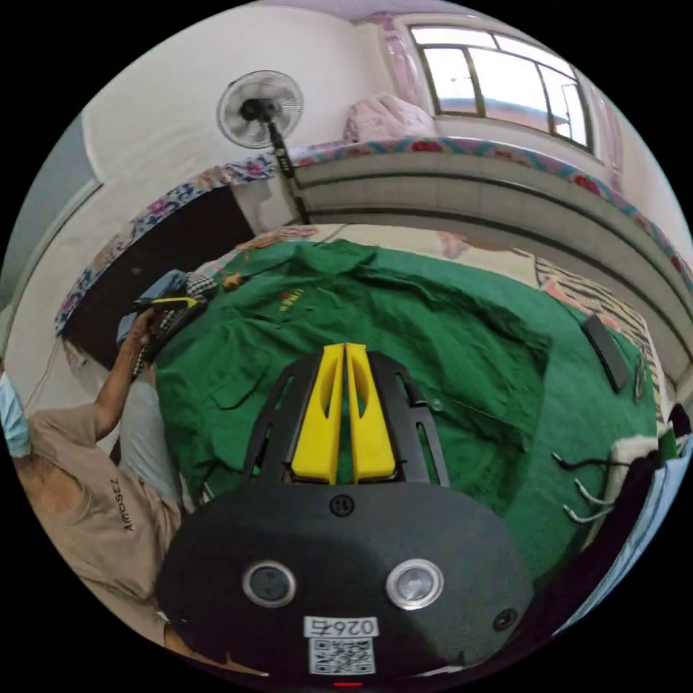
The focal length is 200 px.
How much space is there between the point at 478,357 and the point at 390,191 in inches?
47.07

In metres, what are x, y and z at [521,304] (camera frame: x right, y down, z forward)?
(0.388, -0.104, 0.343)

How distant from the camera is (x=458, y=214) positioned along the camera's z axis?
34.63 inches

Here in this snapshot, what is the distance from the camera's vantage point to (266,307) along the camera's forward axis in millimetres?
535

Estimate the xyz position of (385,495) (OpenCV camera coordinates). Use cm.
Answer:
(1.1, 3.9, 4.6)

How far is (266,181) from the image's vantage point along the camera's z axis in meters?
1.130

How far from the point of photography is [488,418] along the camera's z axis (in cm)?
24.1

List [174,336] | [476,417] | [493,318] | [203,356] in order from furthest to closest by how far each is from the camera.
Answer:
[174,336] > [203,356] > [493,318] > [476,417]

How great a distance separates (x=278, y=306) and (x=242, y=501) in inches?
20.77

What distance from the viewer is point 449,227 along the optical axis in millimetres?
972

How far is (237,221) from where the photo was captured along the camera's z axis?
1.043 metres

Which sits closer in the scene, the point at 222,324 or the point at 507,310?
the point at 507,310

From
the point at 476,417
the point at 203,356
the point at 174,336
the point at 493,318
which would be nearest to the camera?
the point at 476,417

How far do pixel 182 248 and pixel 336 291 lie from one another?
42.28 inches

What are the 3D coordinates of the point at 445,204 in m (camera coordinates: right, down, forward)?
(0.551, -0.822, 0.883)

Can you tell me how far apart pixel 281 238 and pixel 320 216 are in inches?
29.99

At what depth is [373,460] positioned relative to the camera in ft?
0.203

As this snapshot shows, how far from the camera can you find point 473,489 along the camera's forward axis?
0.202m

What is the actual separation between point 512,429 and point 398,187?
4.263 feet

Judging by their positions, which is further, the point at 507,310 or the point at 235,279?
the point at 235,279

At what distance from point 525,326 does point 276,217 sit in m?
1.700

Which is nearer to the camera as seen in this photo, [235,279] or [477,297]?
[477,297]

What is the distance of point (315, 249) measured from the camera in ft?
1.990
